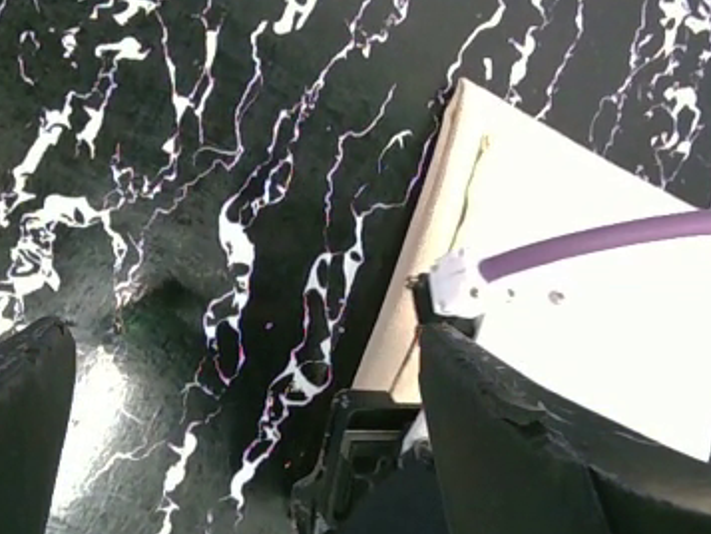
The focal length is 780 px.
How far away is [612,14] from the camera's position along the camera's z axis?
0.462 metres

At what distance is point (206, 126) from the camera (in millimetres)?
359

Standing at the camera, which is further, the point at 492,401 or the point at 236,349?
the point at 236,349

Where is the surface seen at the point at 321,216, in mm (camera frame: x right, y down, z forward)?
(-18, -25, 388)

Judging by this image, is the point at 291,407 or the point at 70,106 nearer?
the point at 70,106

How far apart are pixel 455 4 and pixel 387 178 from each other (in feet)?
0.330

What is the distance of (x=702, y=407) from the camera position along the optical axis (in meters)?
0.511

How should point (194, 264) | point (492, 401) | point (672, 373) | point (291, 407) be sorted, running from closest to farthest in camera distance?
1. point (492, 401)
2. point (194, 264)
3. point (291, 407)
4. point (672, 373)

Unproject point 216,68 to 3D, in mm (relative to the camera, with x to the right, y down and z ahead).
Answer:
(-66, -94, 360)

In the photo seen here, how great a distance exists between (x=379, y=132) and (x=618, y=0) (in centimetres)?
17.5

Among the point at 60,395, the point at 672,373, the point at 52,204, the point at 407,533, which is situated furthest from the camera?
the point at 672,373

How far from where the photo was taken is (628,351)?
1.579ft

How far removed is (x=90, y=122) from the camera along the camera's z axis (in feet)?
1.100

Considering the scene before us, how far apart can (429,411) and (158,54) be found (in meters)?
0.254

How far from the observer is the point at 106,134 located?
339 mm

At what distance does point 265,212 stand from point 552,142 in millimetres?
175

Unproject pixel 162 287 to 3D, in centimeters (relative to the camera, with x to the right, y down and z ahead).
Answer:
(-9.0, 1.0, 35.5)

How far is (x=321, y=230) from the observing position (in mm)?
389

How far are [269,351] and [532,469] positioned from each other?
0.957 feet

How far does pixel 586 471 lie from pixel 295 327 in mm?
307

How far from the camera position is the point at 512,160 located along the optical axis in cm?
43.6

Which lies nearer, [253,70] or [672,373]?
[253,70]

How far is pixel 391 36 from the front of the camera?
400mm
